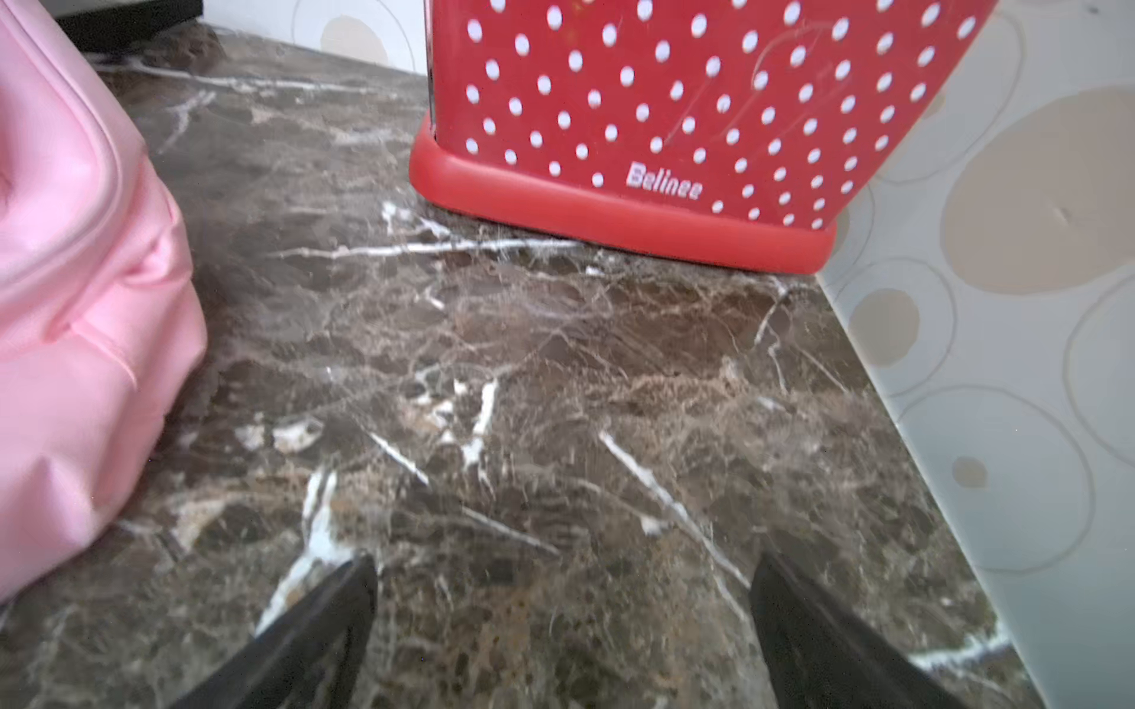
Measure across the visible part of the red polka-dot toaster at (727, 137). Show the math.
Real span ≈ 26.6 cm
Opposite edges: (417, 137), (904, 137)
Apparent span = 904 - 417 = 487 px
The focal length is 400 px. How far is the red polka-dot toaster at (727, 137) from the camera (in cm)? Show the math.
Distance from the camera = focal length × real span / apparent span = 400 × 26.6 / 487 = 21.8 cm
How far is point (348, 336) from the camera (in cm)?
18.5
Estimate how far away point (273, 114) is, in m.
0.265
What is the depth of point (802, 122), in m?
0.203
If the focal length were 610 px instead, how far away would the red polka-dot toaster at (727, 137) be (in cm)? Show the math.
Distance from the camera = focal length × real span / apparent span = 610 × 26.6 / 487 = 33.3 cm
